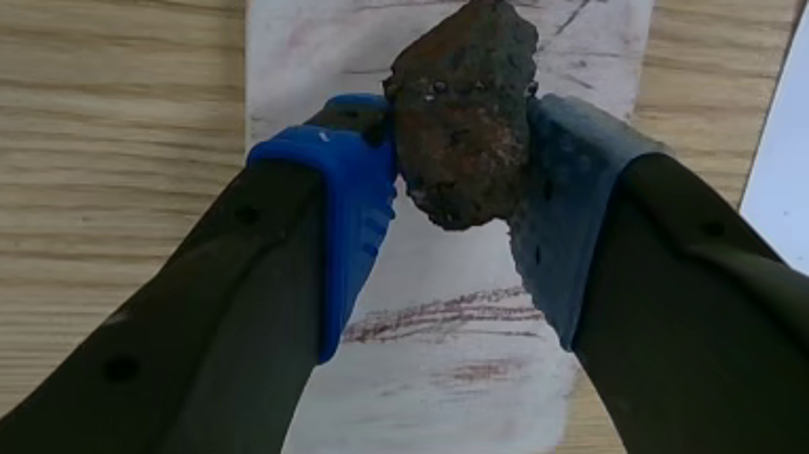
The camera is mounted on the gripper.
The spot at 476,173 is 1.9 centimeters above the table.
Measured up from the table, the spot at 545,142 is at 2.1 centimeters.
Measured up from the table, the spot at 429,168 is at 1.5 centimeters.
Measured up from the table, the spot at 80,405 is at 7.0 centimeters.
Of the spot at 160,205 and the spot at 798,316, the spot at 160,205 is lower.
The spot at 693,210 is 4.5 centimeters above the table.
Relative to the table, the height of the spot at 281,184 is 3.1 centimeters.
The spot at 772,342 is 6.9 centimeters above the table.
